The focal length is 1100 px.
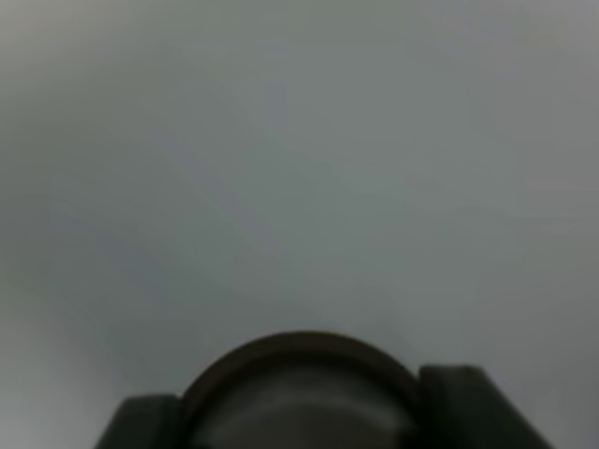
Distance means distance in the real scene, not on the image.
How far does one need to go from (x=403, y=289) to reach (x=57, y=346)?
48mm

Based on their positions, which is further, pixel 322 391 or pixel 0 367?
pixel 0 367

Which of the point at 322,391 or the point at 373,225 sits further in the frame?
the point at 373,225

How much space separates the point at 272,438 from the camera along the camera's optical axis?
108 millimetres

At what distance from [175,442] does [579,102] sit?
8.0 cm

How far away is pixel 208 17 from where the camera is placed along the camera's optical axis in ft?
0.515

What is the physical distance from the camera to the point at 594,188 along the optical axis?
0.513 feet

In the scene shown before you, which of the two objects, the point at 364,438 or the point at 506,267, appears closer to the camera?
the point at 364,438

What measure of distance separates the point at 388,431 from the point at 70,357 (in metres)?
0.057

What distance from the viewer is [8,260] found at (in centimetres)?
15.2

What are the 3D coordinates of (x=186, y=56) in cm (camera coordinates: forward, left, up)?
(15.6, 1.6, 2.4)

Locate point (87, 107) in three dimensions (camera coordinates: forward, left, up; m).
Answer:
(0.155, 0.030, 0.016)

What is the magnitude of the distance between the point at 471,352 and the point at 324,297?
2.2cm

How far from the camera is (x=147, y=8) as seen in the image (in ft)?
0.514

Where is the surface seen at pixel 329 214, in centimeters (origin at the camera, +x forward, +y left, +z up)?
(15.5, -0.4, 0.1)

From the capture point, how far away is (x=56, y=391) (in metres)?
0.151

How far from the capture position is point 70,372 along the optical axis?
0.151 metres

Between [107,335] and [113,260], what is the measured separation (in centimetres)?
1.0

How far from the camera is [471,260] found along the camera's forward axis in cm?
15.5

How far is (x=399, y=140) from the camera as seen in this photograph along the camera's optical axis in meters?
0.156

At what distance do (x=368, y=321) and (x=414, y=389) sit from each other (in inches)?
1.33
